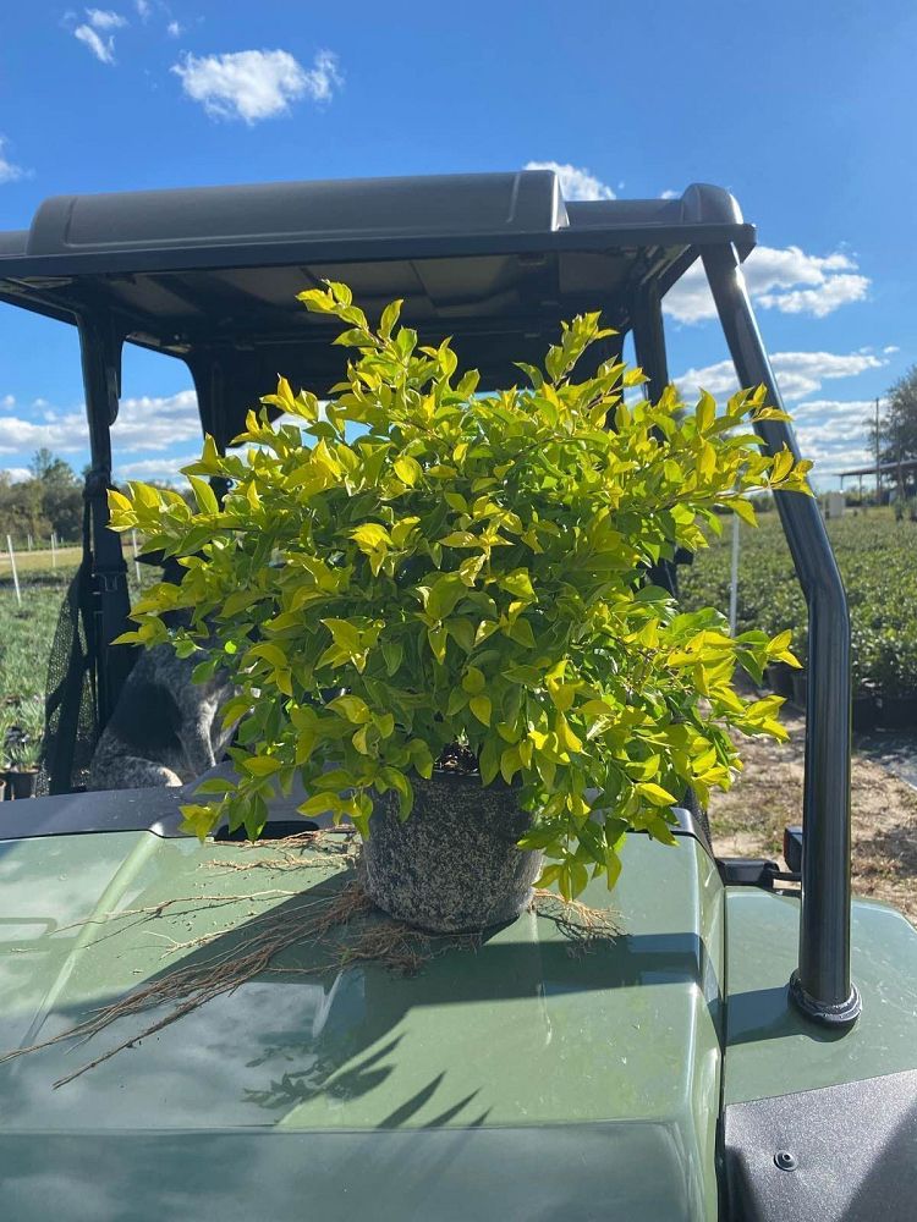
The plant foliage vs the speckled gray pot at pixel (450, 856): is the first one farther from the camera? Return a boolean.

false

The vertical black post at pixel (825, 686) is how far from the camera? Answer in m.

1.72 metres from the camera.

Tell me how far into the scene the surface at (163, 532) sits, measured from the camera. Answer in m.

Approximately 1.64 metres.

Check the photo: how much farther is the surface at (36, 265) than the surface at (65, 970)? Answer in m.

0.38 metres.

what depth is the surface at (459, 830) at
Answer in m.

Around 1.74 metres.

